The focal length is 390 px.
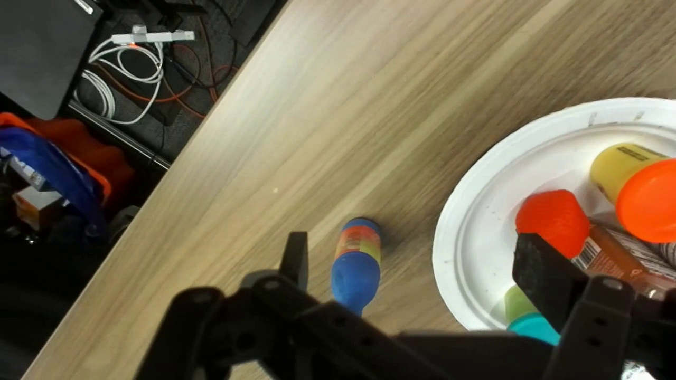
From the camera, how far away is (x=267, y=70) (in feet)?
0.882

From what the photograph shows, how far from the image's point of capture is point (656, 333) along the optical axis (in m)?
0.111

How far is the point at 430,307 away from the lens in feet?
1.099

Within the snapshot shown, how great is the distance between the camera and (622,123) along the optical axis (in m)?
0.247

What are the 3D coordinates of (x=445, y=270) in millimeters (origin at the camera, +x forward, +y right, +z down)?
(297, 81, 60)

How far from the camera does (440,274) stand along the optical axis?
30.0 centimetres

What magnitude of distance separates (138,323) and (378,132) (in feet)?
1.003

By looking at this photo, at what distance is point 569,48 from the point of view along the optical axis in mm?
241

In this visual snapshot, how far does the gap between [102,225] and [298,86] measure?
1.208 m

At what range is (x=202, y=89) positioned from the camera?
136.8 centimetres

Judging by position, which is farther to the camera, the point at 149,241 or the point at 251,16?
the point at 251,16

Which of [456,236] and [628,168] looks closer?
[628,168]

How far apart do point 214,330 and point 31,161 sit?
128.9cm

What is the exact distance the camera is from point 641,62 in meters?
0.240

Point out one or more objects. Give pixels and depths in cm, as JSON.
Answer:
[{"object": "white plate", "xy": [465, 237], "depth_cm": 29.6}]

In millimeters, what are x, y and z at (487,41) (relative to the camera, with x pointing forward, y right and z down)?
(245, 93, -95)

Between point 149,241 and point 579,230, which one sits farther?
point 149,241

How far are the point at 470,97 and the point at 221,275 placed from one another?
25.3cm
